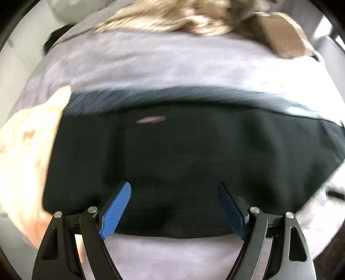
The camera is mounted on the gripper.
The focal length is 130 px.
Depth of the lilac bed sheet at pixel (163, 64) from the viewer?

about 20.9 cm

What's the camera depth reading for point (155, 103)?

about 19.0 cm

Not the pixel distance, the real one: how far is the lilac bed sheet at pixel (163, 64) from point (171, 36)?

about 13.2 cm

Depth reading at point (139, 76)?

about 20.3 cm

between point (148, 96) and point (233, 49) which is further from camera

point (233, 49)

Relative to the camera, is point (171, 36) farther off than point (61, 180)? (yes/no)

yes

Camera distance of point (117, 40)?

about 26.1 cm

